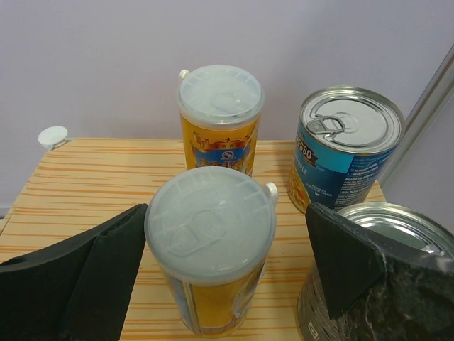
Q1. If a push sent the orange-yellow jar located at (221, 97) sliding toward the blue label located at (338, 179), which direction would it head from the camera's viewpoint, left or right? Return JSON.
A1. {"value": "right"}

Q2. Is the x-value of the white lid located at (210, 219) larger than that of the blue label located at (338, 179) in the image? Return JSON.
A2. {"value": "no"}

